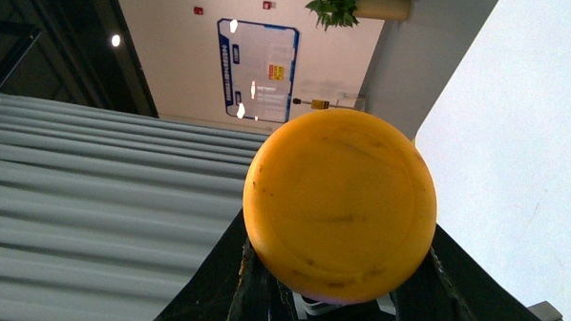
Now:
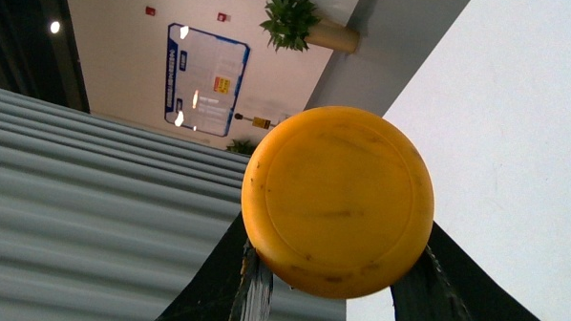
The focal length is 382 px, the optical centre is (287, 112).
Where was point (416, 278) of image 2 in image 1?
on the gripper
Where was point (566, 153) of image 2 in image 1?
out of view
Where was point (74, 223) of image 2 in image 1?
[154, 221]
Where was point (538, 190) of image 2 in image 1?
out of view
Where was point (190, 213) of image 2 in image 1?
hidden
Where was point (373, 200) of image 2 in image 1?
moved
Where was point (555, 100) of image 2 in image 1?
out of view
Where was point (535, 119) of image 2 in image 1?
out of view
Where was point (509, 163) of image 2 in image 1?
out of view
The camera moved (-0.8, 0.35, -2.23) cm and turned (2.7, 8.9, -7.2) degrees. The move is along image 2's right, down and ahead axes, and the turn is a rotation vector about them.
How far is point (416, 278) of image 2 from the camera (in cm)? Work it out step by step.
Match in image 1: it moves with the camera, so can't triangulate
Estimated depth ≈ 7.1 cm
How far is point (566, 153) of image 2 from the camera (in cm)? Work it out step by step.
Match in image 1: out of view, so can't triangulate
Estimated depth ≈ 32.5 cm
